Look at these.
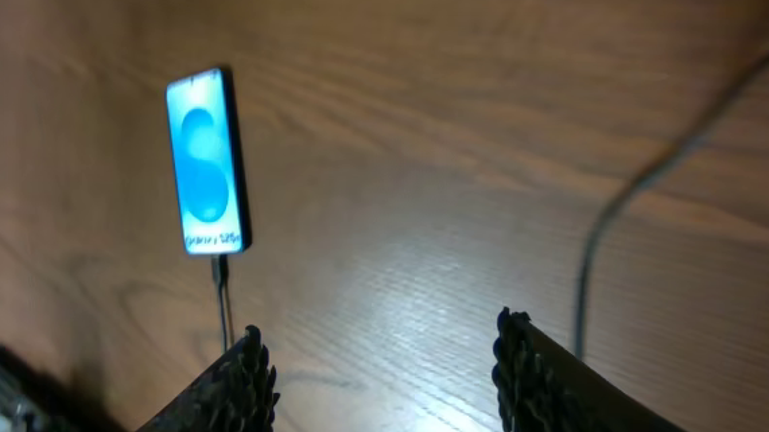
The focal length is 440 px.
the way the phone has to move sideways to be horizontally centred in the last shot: right.
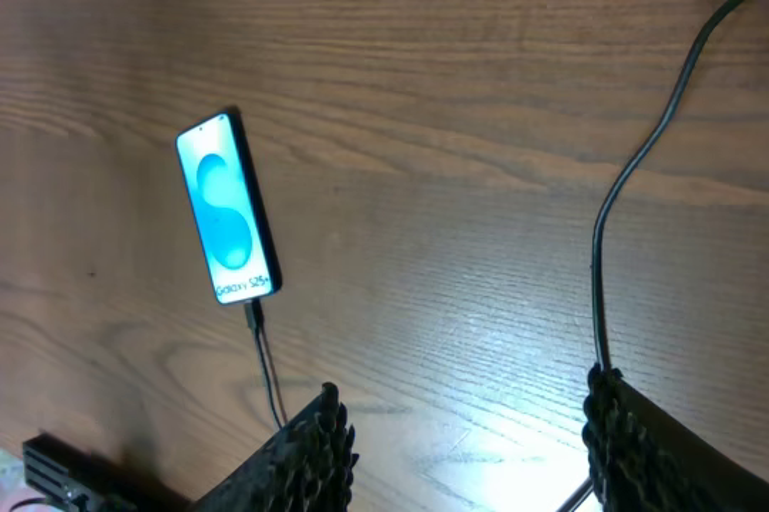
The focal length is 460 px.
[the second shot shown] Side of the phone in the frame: left.
